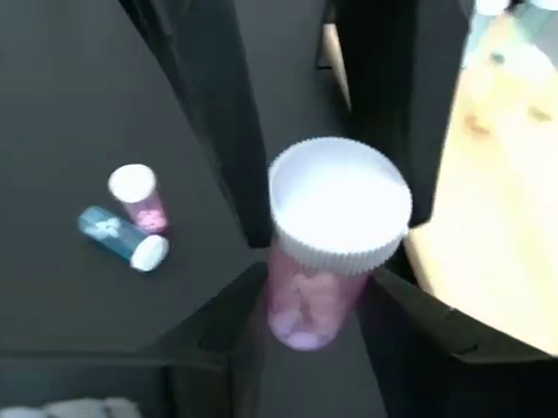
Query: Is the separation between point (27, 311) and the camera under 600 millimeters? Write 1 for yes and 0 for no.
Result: 1
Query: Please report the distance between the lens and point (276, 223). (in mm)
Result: 66 millimeters
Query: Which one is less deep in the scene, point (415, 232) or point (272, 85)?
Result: point (415, 232)
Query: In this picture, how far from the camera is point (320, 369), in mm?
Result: 249 millimeters
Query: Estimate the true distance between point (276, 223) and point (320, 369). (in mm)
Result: 213 millimeters
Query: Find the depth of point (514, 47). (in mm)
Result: 358 millimeters
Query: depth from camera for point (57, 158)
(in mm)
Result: 318 millimeters
